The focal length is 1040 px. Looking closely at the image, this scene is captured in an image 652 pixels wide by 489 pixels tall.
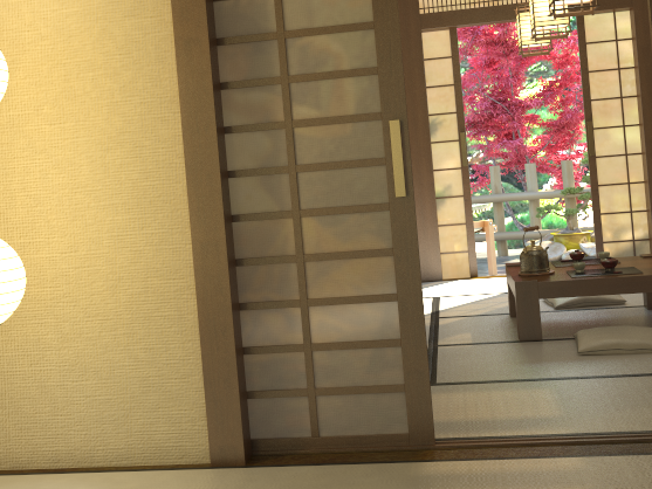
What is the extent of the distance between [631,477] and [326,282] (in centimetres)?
132

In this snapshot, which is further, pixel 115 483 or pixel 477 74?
pixel 477 74

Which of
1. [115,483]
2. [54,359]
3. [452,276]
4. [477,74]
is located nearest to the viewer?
[115,483]

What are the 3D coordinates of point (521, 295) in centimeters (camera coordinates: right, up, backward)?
(113, -29, -617)

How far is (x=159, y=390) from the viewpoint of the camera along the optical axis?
4177 millimetres

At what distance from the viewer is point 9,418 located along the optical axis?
426 cm

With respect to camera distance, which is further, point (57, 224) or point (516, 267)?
point (516, 267)

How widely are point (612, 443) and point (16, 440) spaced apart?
92.9 inches

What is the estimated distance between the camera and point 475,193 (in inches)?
609

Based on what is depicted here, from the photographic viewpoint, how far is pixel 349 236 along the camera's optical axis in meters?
4.17

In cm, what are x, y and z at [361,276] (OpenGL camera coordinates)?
(14, -13, -418)

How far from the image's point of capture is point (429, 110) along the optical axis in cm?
935

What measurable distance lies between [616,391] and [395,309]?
4.25 feet

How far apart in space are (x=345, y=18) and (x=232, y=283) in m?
1.15

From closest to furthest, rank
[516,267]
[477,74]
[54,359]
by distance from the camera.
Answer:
[54,359], [516,267], [477,74]

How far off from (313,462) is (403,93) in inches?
58.3

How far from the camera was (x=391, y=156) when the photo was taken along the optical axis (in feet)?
13.5

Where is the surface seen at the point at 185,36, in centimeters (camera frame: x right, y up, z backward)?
(-55, 81, -399)

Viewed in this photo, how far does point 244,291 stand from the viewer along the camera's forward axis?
167 inches

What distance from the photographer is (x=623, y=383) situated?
4990 millimetres

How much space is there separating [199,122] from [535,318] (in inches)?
114

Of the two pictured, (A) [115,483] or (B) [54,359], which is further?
(B) [54,359]

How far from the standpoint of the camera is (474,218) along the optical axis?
1550 cm
